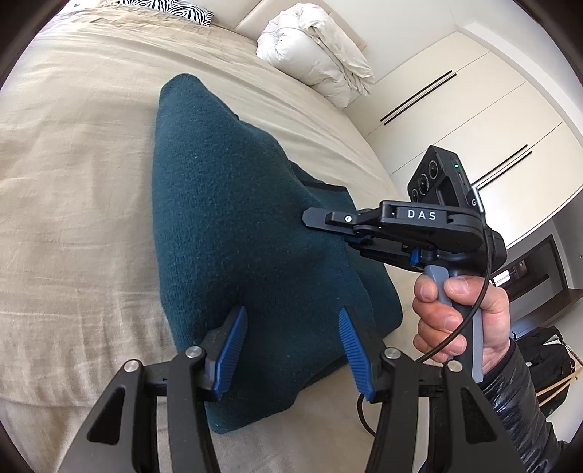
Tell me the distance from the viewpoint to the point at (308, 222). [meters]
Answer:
Its depth is about 0.165m.
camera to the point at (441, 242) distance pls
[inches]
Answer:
Somewhere near 4.9in.
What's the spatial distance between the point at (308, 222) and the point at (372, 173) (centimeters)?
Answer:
That's roughly 75.1cm.
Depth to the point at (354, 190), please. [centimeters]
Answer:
Looks like 53.6cm.
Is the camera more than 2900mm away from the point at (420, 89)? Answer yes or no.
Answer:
no
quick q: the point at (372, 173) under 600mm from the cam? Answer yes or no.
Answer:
no
